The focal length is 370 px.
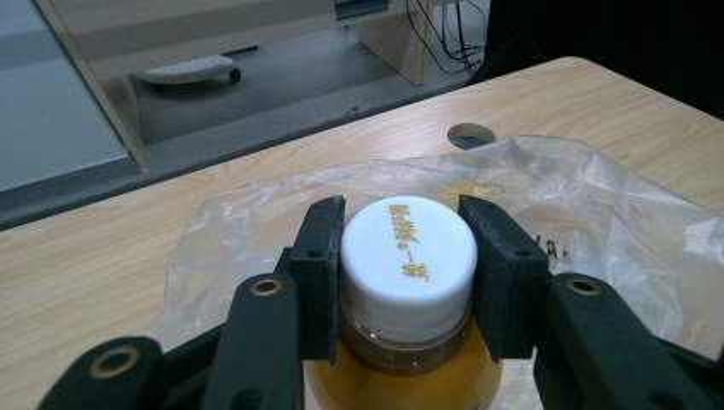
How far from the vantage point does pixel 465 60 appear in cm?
172.9

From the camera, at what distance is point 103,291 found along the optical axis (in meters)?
0.27

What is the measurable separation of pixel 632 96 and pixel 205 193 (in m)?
0.48

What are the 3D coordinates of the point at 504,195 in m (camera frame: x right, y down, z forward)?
(0.088, -0.006, 0.230)

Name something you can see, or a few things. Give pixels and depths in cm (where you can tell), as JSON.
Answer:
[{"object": "crumpled clear plastic bag", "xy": [596, 204]}, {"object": "wooden table", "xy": [101, 257], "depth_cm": 29.1}, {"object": "white cap", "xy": [408, 257]}]

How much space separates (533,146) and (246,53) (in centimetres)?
203.0

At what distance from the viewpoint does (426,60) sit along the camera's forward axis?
5.240ft

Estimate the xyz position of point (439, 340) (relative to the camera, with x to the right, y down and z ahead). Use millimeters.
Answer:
(16, 29, 79)

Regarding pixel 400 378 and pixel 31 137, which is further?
pixel 31 137

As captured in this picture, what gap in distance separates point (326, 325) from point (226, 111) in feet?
5.44

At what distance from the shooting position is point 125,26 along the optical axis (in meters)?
1.06

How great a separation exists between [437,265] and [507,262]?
0.01 metres

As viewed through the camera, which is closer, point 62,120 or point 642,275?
point 642,275

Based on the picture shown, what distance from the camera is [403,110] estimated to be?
42.6cm

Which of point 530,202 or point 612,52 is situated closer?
point 530,202

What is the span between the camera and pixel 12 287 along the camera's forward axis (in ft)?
0.90

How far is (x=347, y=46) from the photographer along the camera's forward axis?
6.497ft

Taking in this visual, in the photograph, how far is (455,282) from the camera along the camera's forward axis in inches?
2.98
